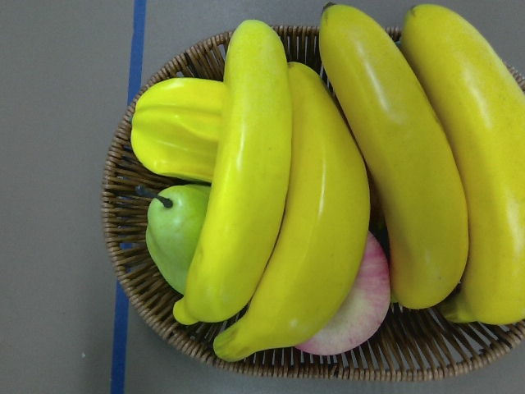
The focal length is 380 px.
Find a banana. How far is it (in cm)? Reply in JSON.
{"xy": [396, 127], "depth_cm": 17.8}
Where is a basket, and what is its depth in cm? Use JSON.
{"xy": [416, 345], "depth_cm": 23.6}
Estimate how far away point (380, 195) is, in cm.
19.5
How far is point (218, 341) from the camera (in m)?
0.202
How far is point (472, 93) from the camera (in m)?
0.177
